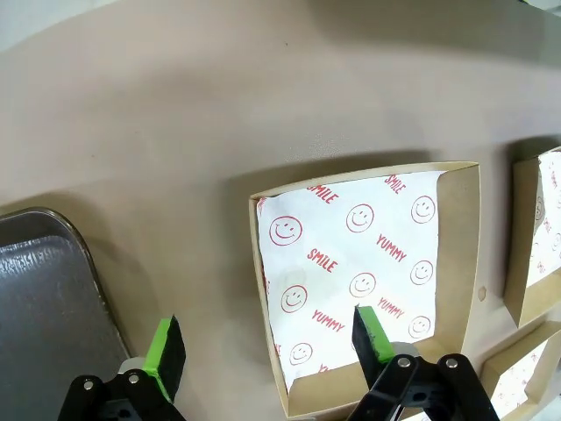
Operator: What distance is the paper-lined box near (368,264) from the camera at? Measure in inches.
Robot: About 7.6 in.
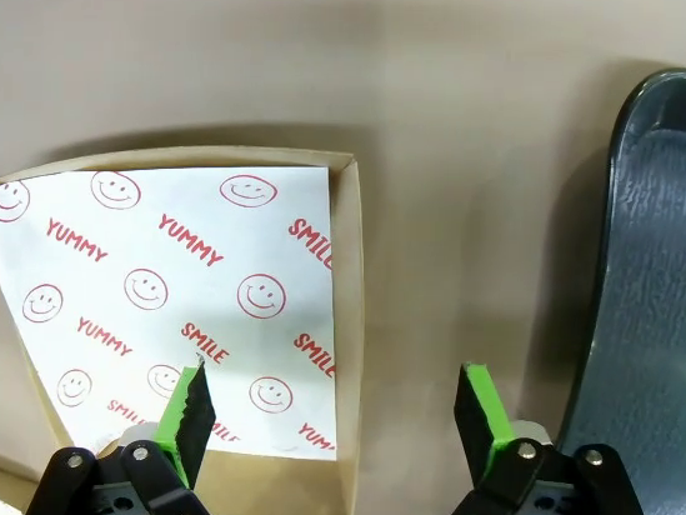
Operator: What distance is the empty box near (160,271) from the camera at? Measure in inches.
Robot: About 6.1 in.
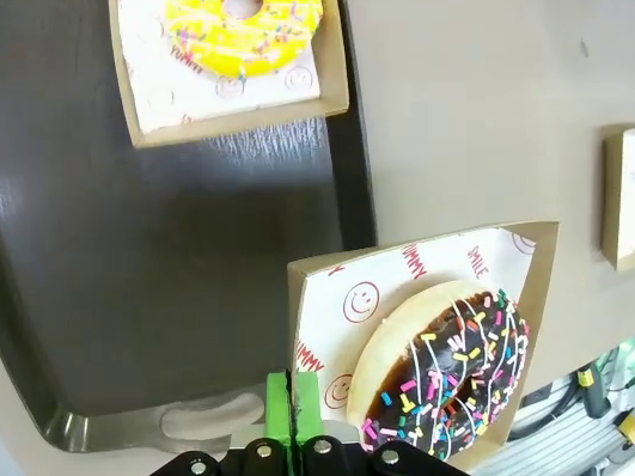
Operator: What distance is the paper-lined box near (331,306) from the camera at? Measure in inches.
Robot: About 5.6 in.
